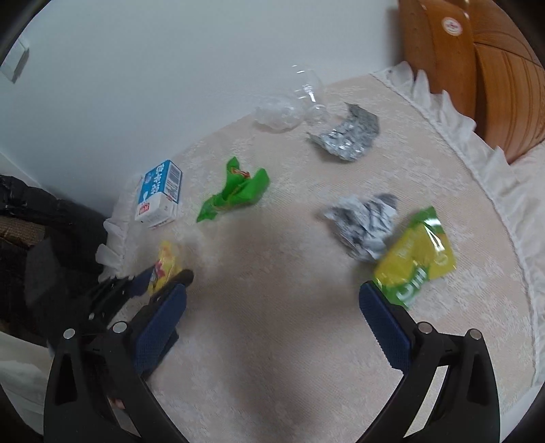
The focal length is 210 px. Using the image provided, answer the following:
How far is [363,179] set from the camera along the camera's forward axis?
22.0 cm

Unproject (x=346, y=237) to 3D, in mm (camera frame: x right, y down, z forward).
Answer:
(66, 11, 175)

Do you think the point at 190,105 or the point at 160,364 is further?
the point at 190,105

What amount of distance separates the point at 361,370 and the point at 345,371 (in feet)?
0.047

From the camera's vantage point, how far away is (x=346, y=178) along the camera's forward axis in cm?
22.8

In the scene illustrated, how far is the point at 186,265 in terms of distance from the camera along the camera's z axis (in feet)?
0.844

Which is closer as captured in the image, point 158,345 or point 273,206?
point 158,345

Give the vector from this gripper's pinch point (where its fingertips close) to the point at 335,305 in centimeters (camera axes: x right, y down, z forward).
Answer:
(5.6, 3.7, 4.5)

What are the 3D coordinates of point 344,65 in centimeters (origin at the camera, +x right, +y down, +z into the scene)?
(13.5, -29.4, 28.8)

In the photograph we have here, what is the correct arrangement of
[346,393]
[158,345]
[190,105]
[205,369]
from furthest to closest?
[190,105]
[205,369]
[346,393]
[158,345]

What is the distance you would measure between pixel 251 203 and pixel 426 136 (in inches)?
10.21

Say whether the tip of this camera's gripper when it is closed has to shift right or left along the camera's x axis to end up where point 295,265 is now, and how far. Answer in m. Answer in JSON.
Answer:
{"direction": "right", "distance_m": 0.022}

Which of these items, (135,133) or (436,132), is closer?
(436,132)

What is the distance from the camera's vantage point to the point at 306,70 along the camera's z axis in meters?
0.293

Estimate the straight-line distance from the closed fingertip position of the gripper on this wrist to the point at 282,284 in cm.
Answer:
7.8

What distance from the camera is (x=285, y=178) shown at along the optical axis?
259mm

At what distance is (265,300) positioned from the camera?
201 millimetres

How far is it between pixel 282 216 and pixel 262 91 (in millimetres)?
244

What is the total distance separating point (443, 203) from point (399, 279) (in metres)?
0.115

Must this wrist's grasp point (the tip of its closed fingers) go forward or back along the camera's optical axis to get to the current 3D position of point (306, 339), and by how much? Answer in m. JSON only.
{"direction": "forward", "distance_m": 0.040}

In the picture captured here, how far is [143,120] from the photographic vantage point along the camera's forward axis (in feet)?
0.998

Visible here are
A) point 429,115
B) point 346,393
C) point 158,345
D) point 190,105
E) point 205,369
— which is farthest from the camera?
point 190,105

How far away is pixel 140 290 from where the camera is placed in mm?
172

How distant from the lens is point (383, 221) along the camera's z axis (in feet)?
0.504

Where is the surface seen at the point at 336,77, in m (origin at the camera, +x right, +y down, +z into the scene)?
(0.121, -0.276, 0.310)

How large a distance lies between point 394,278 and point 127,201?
49.6 centimetres

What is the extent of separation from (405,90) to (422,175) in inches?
7.50
